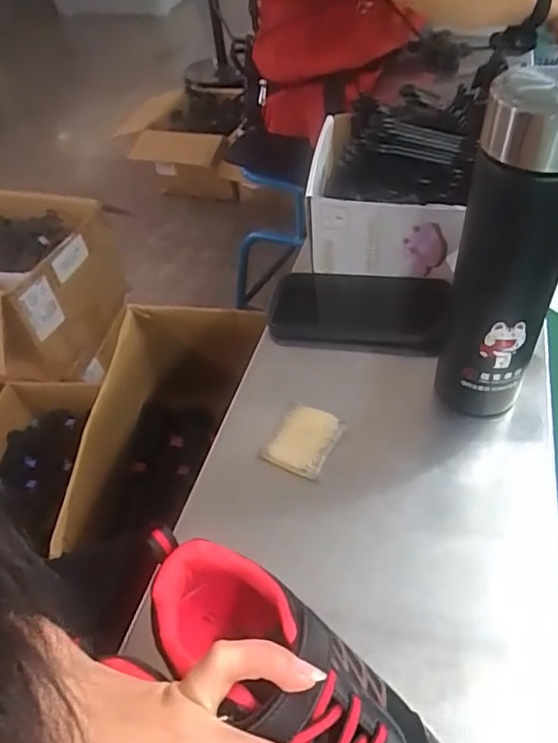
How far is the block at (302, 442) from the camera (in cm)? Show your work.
Edge pixels: (321, 409), (287, 471)
Actual span ≈ 5.2 cm
Span in pixels = √((321 − 287)² + (471 − 409)²) = 71 px
Focal length ≈ 560 px
Distance = focal length × actual span / span in pixels = 560 × 5.2 / 71 = 41.0 cm
